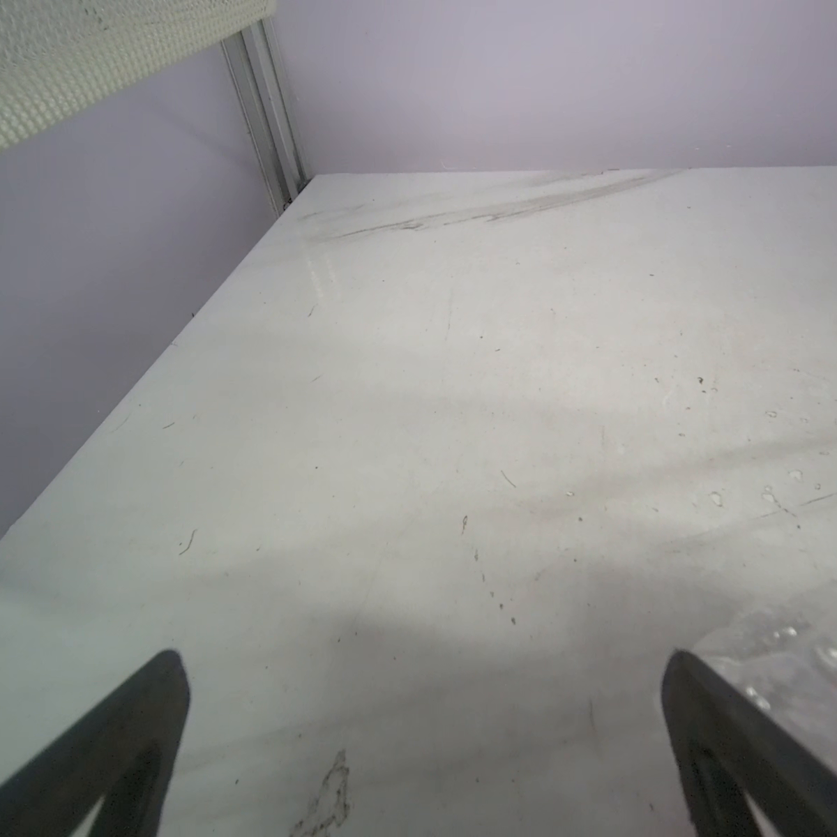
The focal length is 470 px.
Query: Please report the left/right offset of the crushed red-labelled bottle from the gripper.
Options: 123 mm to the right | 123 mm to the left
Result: 123 mm to the right
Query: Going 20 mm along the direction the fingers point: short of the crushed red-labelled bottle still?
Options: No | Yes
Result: Yes
